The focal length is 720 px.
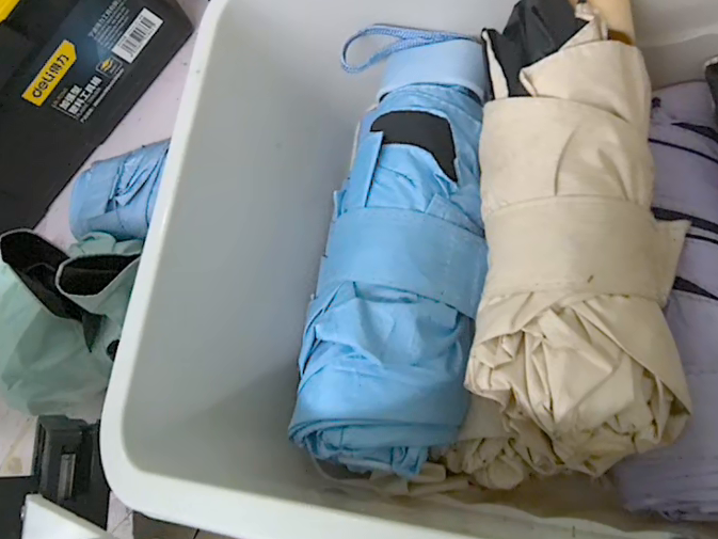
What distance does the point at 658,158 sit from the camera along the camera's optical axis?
0.29 meters

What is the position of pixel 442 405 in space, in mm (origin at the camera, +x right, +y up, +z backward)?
(31, -44, -269)

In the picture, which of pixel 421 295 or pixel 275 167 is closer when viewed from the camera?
pixel 421 295

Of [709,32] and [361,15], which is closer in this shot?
[709,32]

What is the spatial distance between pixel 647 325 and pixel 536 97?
80 millimetres

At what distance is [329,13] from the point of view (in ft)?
1.03

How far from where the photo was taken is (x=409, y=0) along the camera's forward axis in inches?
11.81

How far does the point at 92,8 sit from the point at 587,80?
40.7 centimetres

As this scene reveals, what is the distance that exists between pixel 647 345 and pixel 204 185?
0.18m

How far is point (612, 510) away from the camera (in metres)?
0.28

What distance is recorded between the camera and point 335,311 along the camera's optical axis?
10.50 inches

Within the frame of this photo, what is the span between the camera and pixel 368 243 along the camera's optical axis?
283 mm

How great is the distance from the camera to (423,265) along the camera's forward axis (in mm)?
275

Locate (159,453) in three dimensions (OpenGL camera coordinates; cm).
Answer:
(-7.2, -6.0, -26.9)

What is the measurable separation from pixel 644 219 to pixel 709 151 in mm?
66

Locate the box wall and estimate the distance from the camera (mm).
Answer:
(225, 272), 305 mm

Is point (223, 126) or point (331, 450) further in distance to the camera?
point (223, 126)

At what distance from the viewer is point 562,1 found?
25.9cm
